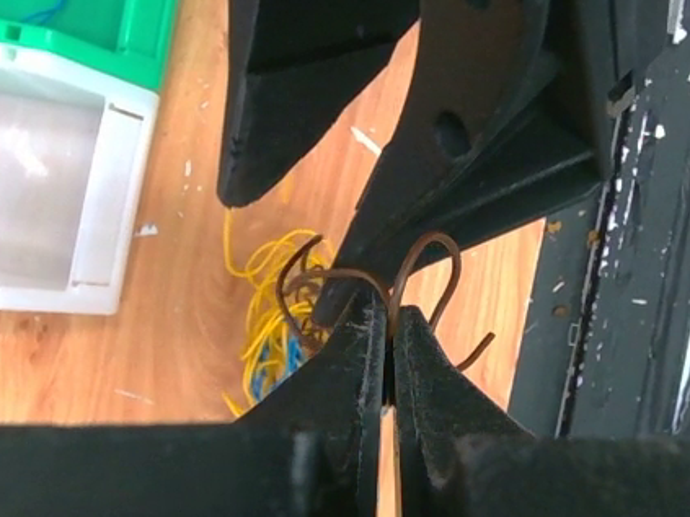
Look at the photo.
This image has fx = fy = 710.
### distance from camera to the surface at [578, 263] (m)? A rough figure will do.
0.42 meters

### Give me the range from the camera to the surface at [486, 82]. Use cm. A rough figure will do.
10 centimeters

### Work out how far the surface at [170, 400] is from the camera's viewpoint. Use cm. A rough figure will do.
41 centimeters

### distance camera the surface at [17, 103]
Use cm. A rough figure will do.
41 centimeters

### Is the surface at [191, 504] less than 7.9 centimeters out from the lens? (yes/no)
yes

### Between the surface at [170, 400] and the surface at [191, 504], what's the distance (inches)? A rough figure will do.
16 inches

